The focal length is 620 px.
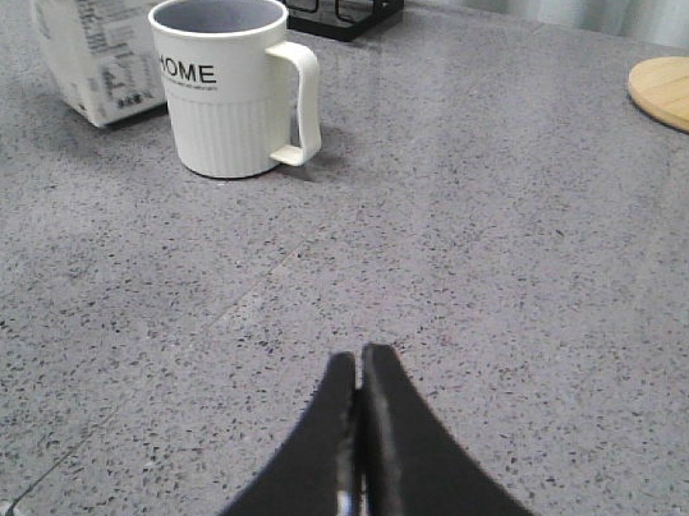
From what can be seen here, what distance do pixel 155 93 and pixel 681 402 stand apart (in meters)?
0.374

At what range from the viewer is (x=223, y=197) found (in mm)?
381

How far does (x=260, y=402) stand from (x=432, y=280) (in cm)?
11.1

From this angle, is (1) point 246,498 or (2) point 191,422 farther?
(2) point 191,422

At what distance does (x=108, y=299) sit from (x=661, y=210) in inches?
12.37

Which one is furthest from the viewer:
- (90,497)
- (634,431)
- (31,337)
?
(31,337)

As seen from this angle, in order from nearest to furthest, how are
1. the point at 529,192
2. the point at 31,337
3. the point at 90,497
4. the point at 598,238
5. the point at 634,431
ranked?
the point at 90,497 → the point at 634,431 → the point at 31,337 → the point at 598,238 → the point at 529,192

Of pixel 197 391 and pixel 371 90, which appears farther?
pixel 371 90

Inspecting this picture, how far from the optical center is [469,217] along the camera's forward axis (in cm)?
36.5

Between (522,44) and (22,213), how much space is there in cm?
45.0

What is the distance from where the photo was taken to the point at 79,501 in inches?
9.14

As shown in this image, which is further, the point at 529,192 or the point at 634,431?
the point at 529,192

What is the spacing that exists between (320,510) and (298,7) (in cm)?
63.3

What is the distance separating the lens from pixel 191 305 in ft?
1.010

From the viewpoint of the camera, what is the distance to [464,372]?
277mm

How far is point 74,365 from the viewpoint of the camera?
0.279 metres

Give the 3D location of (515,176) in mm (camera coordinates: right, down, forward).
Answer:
(111, -52, 400)

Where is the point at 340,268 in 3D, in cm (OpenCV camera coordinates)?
(-0.2, 0.6, 32.9)

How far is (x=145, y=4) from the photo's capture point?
397 millimetres

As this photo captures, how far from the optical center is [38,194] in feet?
1.267

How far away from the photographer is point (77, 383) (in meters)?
0.272

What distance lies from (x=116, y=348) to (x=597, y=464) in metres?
0.207

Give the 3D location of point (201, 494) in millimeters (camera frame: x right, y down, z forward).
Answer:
(-51, 85, 233)
